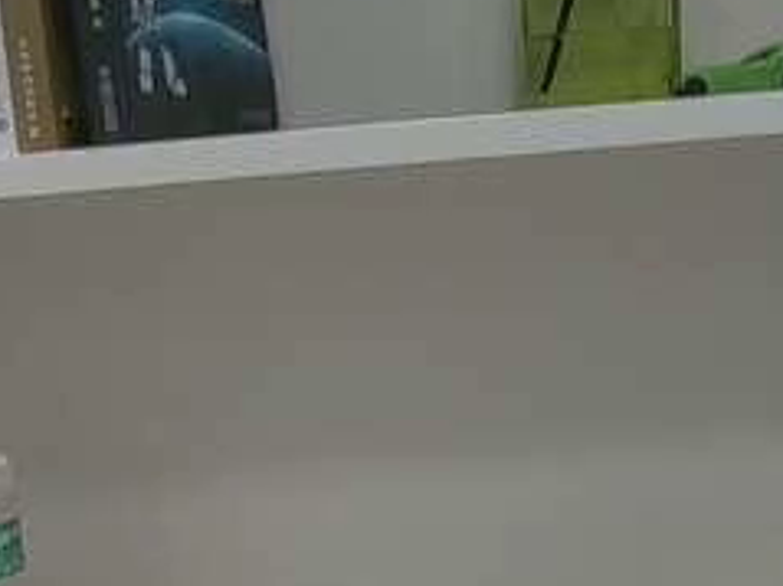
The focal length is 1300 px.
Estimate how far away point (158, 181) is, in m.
0.510
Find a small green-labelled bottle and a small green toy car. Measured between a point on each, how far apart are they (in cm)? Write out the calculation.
Small green-labelled bottle: at (597, 8), depth ~ 73.4 cm
Small green toy car: at (778, 67), depth ~ 59.1 cm
Difference across the image ~ 9.0 cm
Depth difference = 73.4 - 59.1 = 14.3 cm
Straight-line distance = sqrt(difference across the image**2 + depth difference**2) = sqrt(9.0**2 + 14.3**2) = 16.9 cm
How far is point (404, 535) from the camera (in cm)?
84.0
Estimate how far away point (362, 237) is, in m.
0.802
